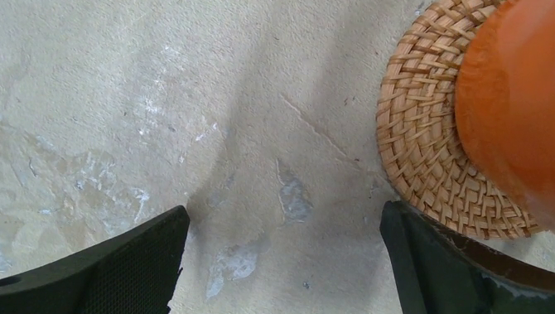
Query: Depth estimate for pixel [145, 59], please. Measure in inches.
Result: It's about 5.5 inches away.
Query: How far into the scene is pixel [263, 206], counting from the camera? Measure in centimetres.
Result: The depth is 15.2 centimetres.
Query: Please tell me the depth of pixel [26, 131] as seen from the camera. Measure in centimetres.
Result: I'd say 15.1 centimetres.
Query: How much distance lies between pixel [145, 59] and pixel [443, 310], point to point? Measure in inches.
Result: 5.1 inches
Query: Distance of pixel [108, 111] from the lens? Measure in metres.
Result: I'd say 0.146 metres.
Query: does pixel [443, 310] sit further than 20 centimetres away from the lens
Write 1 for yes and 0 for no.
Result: 0
